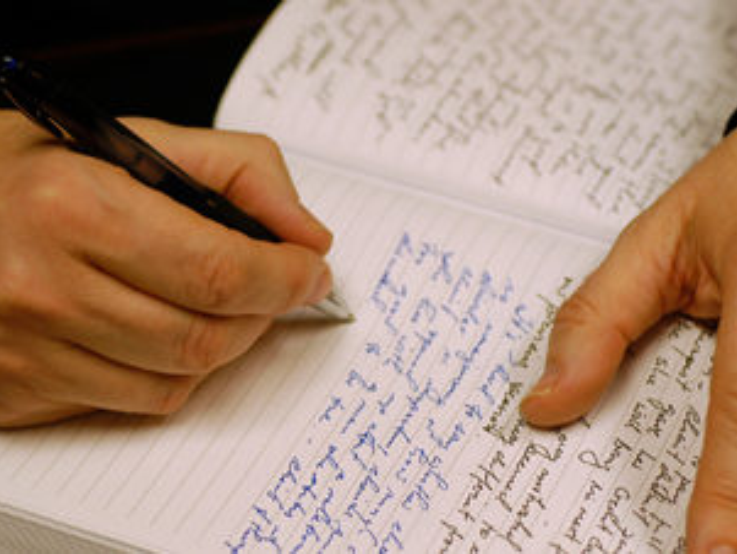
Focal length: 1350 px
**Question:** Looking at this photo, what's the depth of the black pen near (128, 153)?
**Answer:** Approximately 0.391 metres

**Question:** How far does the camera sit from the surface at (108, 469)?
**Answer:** Approximately 0.416 metres

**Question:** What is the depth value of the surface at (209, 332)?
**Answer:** Approximately 0.411 metres

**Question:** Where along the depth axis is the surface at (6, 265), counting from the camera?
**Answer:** Approximately 0.402 metres

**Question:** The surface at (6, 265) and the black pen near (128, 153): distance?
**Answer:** Approximately 0.052 metres

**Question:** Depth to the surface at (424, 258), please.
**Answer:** Approximately 0.462 metres

